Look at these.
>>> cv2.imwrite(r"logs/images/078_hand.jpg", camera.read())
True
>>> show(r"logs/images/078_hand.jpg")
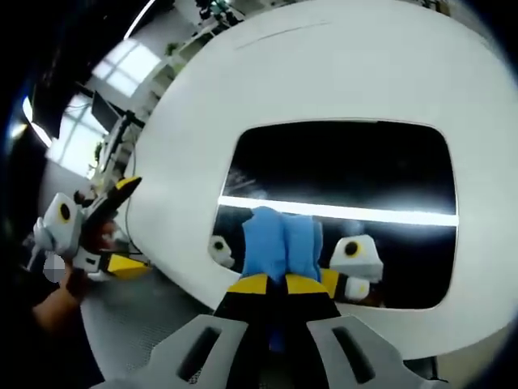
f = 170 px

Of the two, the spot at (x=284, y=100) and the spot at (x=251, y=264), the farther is the spot at (x=284, y=100).
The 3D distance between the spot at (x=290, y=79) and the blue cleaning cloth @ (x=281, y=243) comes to 23 cm.
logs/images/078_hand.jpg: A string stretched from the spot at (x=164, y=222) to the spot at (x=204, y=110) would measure 22 cm.
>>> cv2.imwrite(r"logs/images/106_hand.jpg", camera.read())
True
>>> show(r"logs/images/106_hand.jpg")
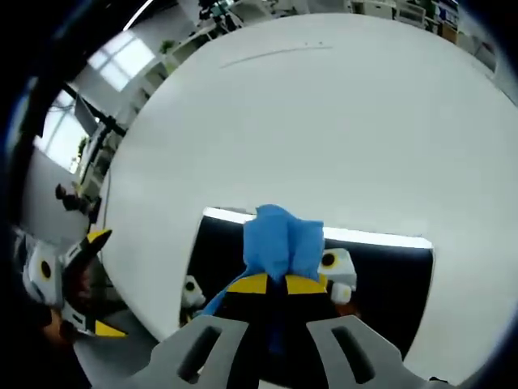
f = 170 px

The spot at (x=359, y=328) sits 5 cm from the camera.
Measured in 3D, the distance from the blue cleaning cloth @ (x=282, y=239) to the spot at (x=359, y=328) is 8 cm.
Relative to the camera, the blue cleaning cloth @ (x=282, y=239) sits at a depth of 11 cm.
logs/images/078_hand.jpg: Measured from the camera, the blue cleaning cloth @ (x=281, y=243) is 11 cm away.
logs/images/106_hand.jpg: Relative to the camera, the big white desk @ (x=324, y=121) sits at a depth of 18 cm.
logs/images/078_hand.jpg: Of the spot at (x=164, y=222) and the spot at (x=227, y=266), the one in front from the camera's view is the spot at (x=227, y=266).
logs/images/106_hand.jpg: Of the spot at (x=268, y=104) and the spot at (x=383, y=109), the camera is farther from the spot at (x=268, y=104).
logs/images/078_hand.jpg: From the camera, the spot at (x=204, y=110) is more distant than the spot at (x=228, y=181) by 10 cm.
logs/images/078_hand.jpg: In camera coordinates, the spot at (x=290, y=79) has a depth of 21 cm.
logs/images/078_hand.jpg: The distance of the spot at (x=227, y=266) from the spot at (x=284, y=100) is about 21 cm.
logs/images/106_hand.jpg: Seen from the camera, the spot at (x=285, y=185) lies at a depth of 17 cm.
